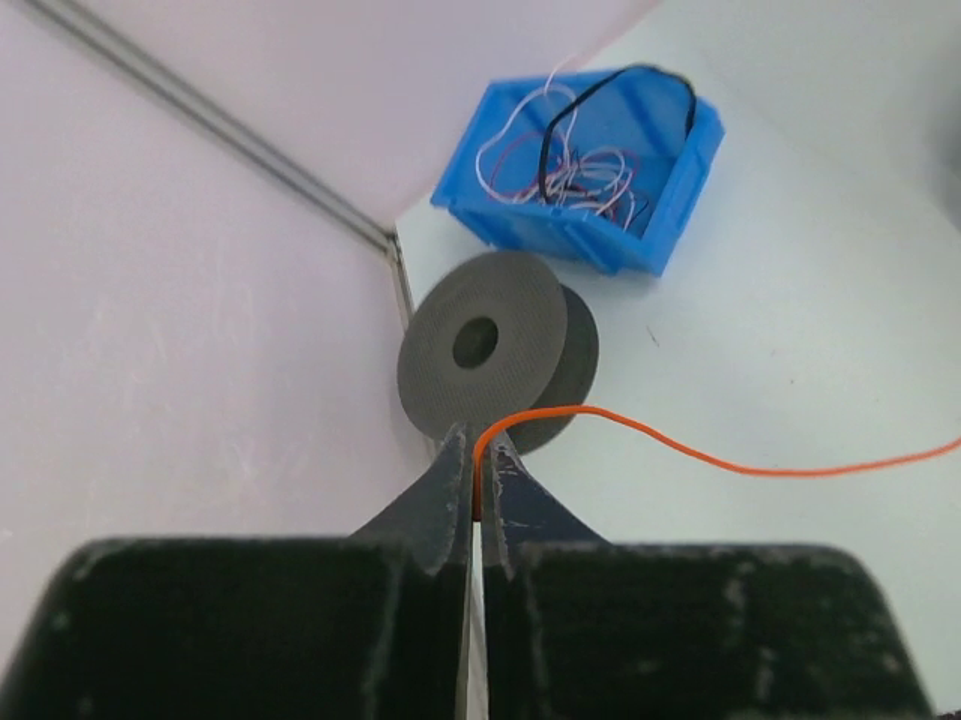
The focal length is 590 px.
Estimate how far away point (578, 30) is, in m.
0.696
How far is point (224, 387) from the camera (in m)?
0.503
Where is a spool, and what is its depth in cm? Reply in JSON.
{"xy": [499, 344], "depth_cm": 54.7}
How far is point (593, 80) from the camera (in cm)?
53.6
